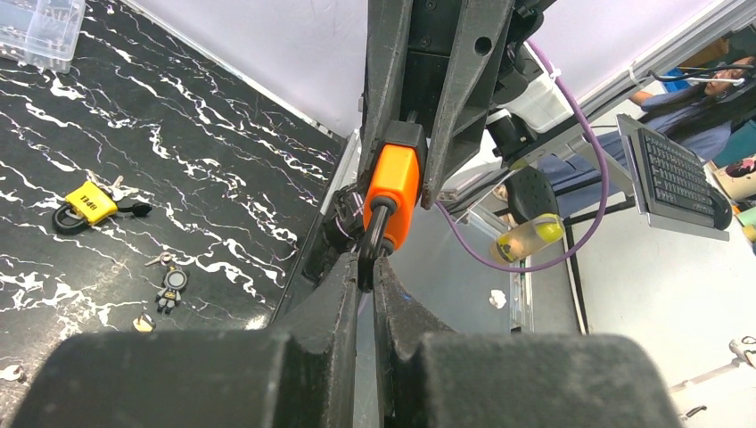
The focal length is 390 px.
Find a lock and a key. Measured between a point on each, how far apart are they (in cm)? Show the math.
Lock: at (93, 204), depth ≈ 48.0 cm
Key: at (164, 259), depth ≈ 52.3 cm
Offset in the image plane ≈ 10.0 cm
Depth offset = 52.3 - 48.0 = 4.3 cm
Straight-line distance = √(offset in the image plane² + depth offset²) = √(10.0² + 4.3²) = 10.9 cm
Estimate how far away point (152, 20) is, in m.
0.706
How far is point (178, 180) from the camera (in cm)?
58.7
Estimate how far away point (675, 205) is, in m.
0.654
